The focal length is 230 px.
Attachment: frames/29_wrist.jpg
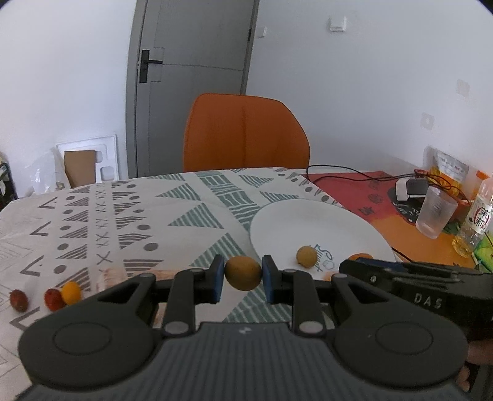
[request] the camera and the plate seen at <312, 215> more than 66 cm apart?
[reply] no
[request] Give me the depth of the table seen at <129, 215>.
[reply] roughly 31.6 cm
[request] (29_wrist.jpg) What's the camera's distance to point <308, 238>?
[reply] roughly 32.5 cm
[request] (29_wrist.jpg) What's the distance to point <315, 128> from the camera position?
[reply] roughly 108.9 cm
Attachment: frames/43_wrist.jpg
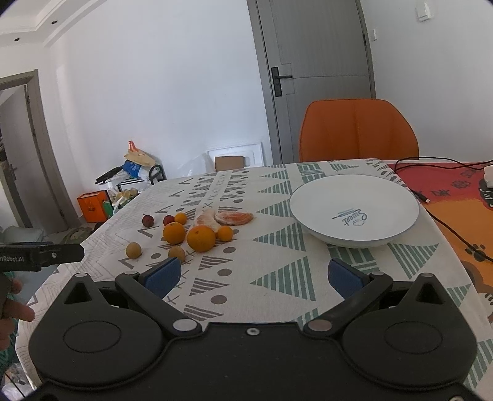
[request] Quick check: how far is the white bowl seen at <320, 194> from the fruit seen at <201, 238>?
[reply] roughly 21.3 cm
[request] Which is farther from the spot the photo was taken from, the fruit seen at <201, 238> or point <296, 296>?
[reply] the fruit seen at <201, 238>
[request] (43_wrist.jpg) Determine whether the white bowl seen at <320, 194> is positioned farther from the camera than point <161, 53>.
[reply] no
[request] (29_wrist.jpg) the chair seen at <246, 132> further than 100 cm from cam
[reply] no
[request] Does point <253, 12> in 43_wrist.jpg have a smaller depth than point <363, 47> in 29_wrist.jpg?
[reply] no
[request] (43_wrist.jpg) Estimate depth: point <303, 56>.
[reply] roughly 141.9 cm
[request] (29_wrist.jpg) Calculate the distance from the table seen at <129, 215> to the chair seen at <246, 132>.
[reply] roughly 56.4 cm
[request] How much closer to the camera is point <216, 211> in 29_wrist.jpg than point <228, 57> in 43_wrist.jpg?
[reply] 113.1 cm
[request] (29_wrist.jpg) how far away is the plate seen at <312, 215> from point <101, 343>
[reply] roughly 33.7 cm
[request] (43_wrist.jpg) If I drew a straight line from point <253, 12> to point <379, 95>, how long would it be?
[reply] roughly 114.0 cm
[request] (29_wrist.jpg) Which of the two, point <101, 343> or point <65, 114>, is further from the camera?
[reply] point <65, 114>
